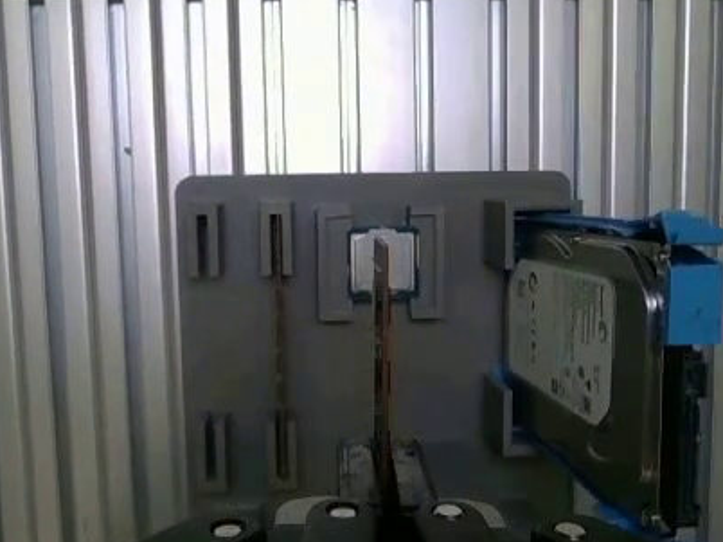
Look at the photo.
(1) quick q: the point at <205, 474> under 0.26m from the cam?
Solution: no
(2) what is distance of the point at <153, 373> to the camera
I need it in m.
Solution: 0.373m
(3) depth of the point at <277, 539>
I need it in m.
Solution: 0.111m
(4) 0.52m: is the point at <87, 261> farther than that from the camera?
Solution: no
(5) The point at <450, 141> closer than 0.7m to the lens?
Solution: yes
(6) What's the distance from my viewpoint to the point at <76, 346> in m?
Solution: 0.368m
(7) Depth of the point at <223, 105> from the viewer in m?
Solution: 0.362m
